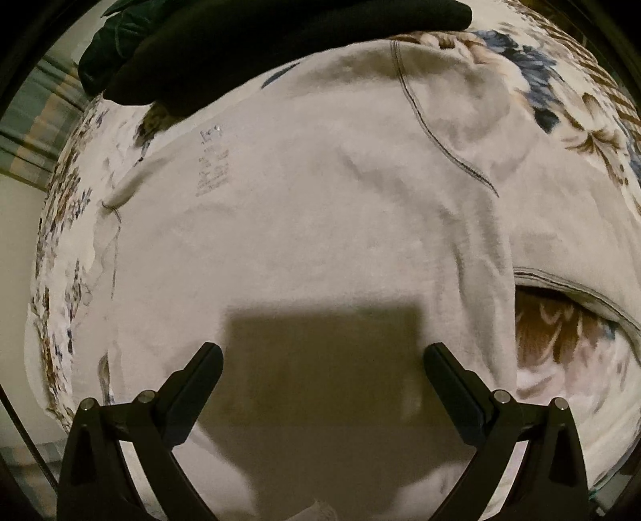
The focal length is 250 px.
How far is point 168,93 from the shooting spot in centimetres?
15.0

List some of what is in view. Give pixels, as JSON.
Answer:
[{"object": "black garment", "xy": [281, 44]}, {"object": "floral blanket", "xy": [561, 100]}]

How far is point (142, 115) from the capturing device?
0.754 feet
